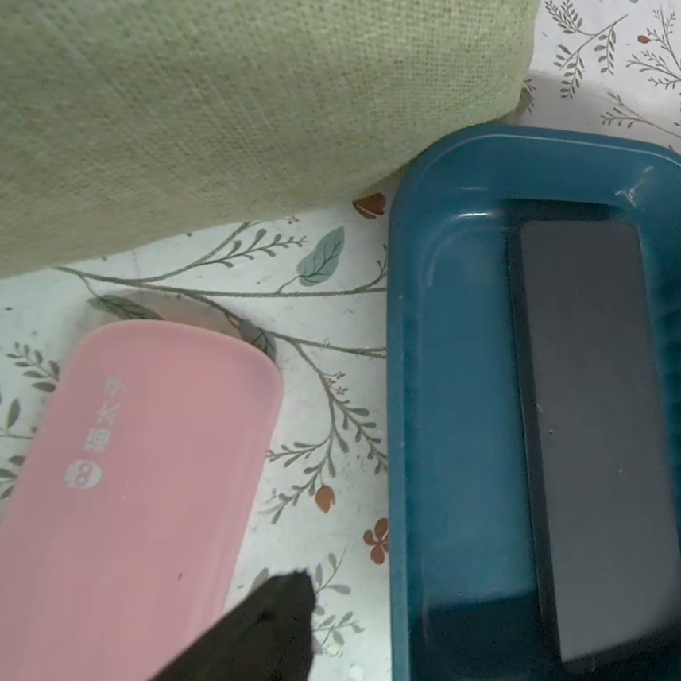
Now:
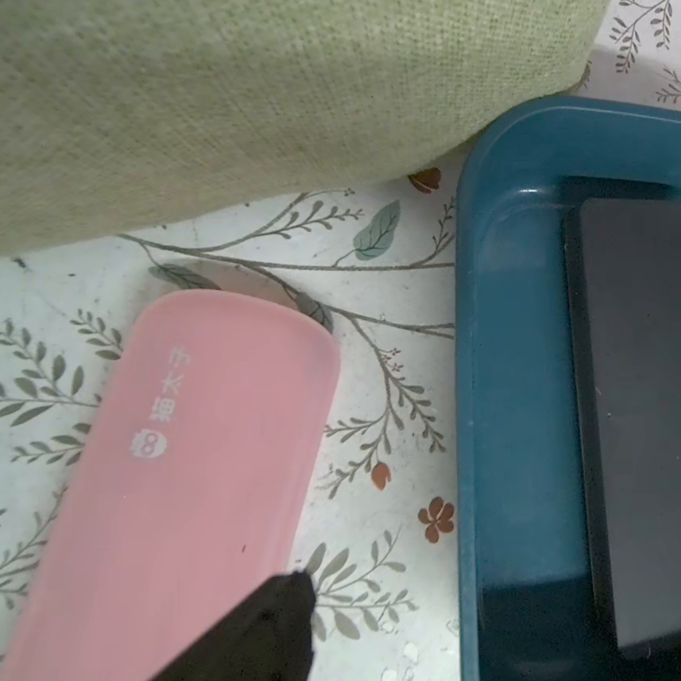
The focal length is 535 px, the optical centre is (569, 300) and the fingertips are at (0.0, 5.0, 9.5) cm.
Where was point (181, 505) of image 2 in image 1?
[118, 535]
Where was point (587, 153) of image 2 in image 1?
[528, 177]
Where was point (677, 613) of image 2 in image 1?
[622, 624]
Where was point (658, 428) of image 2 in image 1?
[601, 443]
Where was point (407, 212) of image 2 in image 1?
[351, 238]
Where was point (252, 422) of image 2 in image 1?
[191, 449]
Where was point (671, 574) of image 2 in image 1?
[617, 585]
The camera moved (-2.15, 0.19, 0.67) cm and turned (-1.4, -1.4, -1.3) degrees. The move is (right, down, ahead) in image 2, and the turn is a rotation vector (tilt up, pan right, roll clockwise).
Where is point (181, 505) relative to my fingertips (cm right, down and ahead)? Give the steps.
In image 1: (118, 535)
Lens distortion: small
With the camera's turn undone = (118, 535) rotated by (1.4, 1.4, 1.3) degrees = (139, 505)
Disparity in x = 139 − 181 = -42 px
Pixels from centre = 139 − 569 = -430 px
Depth = (focal length × move right − pixels from centre × move ahead) / disparity = (535 × (-2.15) − (-430) × 0.67) / (-42) = (-1150.25 − (-288.1)) / (-42) = -862.15 / (-42) = 20.5 cm
Right of the camera ≈ -14.8 cm
Down from the camera ≈ 7.4 cm
From the fingertips = (right, down, depth) − fingertips = (-14.8, 7.4, 20.5) − (0.0, 5.0, 9.5) = (-14.8, 2.4, 11.0) cm
Between the fingers? no
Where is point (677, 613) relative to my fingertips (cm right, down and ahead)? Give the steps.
In image 1: (622, 624)
Lens distortion: small
With the camera's turn undone = (622, 624) rotated by (1.4, 1.4, 1.3) degrees = (627, 608)
Disparity in x = 627 − 677 = -50 px
Pixels from centre = 627 − 569 = 58 px
Depth = (focal length × move right − pixels from centre × move ahead) / disparity = (535 × (-2.15) − 58 × 0.67) / (-50) = (-1150.25 − 38.86) / (-50) = -1189.11 / (-50) = 23.8 cm
Right of the camera ≈ 4.8 cm
Down from the camera ≈ 13.1 cm
From the fingertips = (right, down, depth) − fingertips = (4.8, 13.1, 23.8) − (0.0, 5.0, 9.5) = (4.8, 8.1, 14.3) cm
Between the fingers? no
